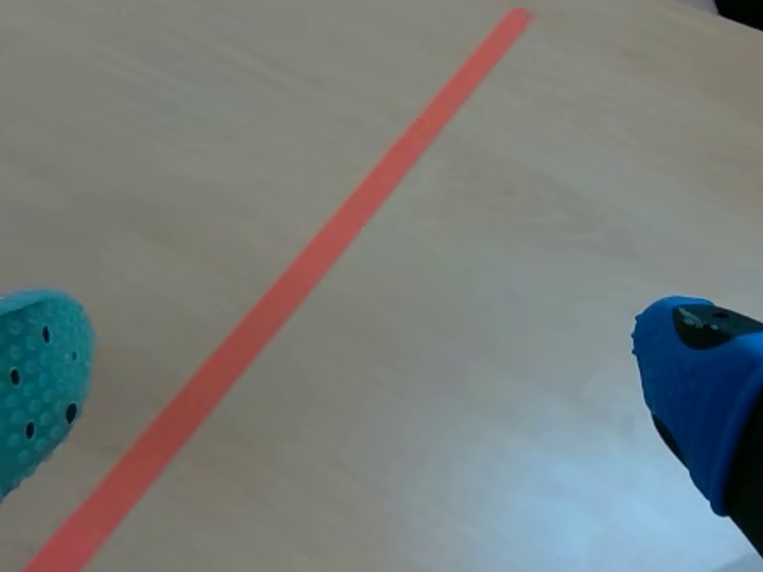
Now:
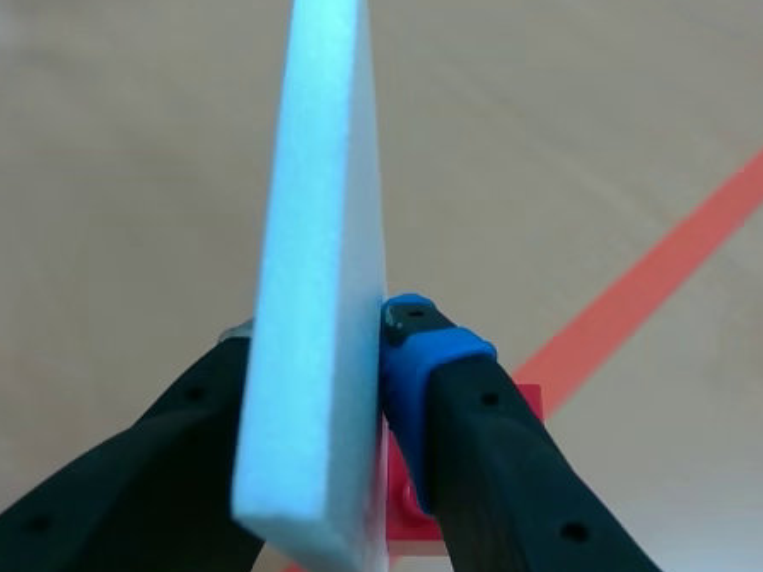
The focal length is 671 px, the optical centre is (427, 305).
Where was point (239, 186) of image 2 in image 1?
[115, 168]
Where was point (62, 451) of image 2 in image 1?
hidden
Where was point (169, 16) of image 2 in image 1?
[27, 58]
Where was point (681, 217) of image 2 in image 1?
[423, 116]
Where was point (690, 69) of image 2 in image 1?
[424, 5]
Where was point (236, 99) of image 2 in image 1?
[95, 109]
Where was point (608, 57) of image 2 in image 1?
[362, 10]
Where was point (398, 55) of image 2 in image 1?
[205, 47]
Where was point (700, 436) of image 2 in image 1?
[443, 247]
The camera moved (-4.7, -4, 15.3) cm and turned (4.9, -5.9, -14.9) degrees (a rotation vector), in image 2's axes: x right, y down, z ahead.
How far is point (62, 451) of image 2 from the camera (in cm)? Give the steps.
In image 1: hidden, so can't triangulate
Depth: about 20.6 cm
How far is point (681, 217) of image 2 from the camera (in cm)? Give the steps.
In image 1: (423, 116)
Lens distortion: small
With the camera's turn undone = (423, 116) rotated by (-4.9, 5.9, 14.9) degrees = (532, 189)
Disparity in x = 532 - 681 = -149 px
Pixels from centre = 532 - 427 = 105 px
Depth = (focal length * move right - pixels from centre * move ahead) / disparity = (671 * (-4.7) - 105 * 15.3) / (-149) = (-3153.7 - 1606.5) / (-149) = -4760.2 / (-149) = 31.9 cm
